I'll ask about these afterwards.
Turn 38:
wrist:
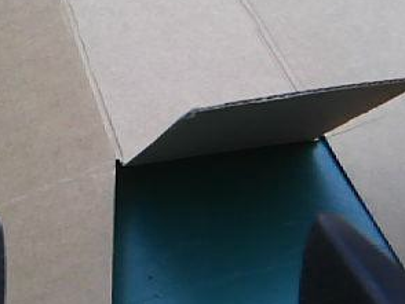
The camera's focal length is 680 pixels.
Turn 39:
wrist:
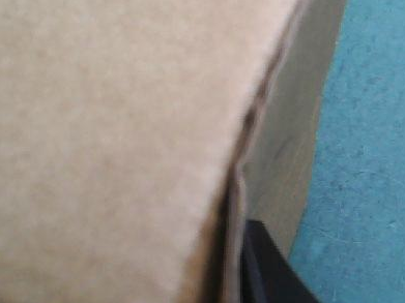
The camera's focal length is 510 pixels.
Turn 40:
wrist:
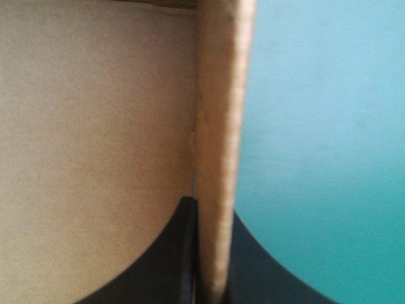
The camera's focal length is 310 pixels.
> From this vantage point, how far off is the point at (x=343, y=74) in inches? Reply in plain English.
The depth at the point at (x=343, y=74) is 6.8 inches.
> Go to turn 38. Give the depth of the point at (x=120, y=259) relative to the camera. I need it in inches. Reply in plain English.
The depth at the point at (x=120, y=259) is 11.6 inches.
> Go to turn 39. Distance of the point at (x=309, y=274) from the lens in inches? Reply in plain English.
Along the camera's viewing axis, the point at (x=309, y=274) is 9.4 inches out.
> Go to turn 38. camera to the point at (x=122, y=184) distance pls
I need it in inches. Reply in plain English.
The depth at the point at (x=122, y=184) is 12.4 inches.
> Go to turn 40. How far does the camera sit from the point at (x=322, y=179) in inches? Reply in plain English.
The depth of the point at (x=322, y=179) is 7.2 inches.
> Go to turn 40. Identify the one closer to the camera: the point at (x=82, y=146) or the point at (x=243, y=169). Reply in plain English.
When the point at (x=82, y=146) and the point at (x=243, y=169) are compared by distance to the camera, the closer is the point at (x=82, y=146).
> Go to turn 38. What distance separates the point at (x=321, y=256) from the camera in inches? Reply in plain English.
The camera's distance to the point at (x=321, y=256) comes out to 4.4 inches.
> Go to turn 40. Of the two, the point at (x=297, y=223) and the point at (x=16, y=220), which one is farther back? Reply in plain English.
Out of the point at (x=297, y=223) and the point at (x=16, y=220), the one further from the camera is the point at (x=297, y=223).
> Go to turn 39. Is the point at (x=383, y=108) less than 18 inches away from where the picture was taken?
Yes.
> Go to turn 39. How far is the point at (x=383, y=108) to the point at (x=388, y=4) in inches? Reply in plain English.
The distance from the point at (x=383, y=108) to the point at (x=388, y=4) is 2.4 inches.
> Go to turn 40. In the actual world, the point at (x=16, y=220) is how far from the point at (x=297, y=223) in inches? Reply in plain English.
A string stretched from the point at (x=16, y=220) to the point at (x=297, y=223) would measure 6.1 inches.
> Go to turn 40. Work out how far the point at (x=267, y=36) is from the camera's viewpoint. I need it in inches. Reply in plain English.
Seen from the camera, the point at (x=267, y=36) lies at a depth of 6.4 inches.
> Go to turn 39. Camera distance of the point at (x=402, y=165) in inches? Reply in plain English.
The point at (x=402, y=165) is at a depth of 9.7 inches.
